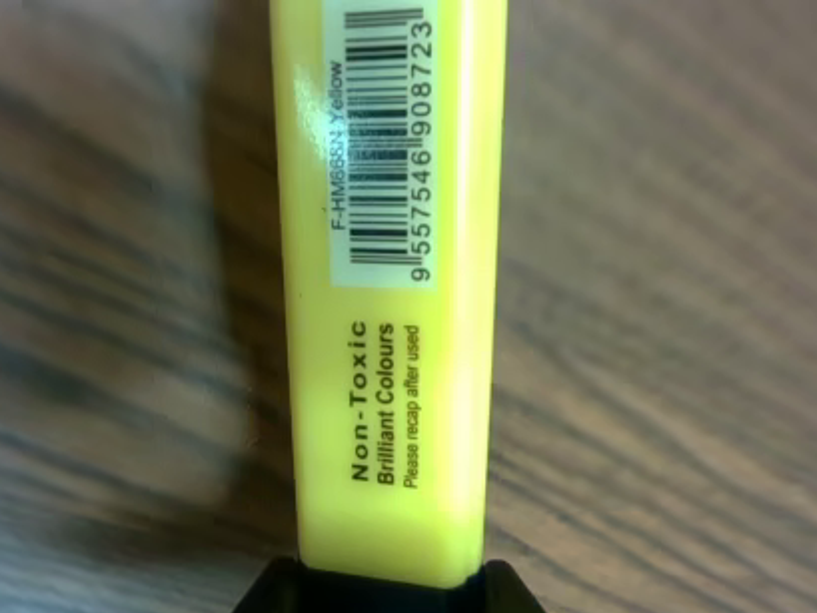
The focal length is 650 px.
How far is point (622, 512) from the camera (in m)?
0.14
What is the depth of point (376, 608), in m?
0.08
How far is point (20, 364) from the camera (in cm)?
8.9
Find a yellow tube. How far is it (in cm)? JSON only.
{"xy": [386, 62], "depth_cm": 6.5}
